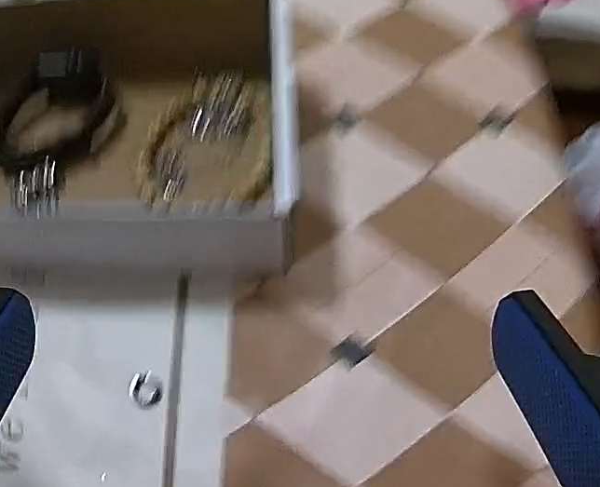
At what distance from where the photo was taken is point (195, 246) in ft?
0.749

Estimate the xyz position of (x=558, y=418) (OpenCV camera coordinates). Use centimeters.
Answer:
(4.4, 3.2, 8.9)

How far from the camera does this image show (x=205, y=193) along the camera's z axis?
0.913 feet

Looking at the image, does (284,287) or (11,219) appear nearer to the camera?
(11,219)

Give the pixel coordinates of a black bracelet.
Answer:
(51, 118)

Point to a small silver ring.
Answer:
(143, 388)

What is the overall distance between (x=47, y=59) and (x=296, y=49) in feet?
0.459

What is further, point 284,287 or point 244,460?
point 284,287

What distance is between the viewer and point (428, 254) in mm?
270

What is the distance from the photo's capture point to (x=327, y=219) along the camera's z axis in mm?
276

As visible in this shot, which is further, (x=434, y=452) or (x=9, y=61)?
(x=9, y=61)

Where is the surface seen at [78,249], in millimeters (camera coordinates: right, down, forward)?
(-93, 5, 232)

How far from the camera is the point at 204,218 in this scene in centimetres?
20.1

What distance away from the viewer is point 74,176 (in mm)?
280

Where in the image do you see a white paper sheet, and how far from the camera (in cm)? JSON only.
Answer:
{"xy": [79, 477], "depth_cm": 22.8}

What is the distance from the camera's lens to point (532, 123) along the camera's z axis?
297mm

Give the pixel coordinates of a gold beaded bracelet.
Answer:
[206,152]

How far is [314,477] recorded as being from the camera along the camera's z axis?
0.232 m

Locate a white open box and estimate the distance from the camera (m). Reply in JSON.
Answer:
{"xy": [100, 235], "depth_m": 0.215}

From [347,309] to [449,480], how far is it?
0.301 feet

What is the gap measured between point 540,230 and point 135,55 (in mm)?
231

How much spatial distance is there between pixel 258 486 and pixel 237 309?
81 mm
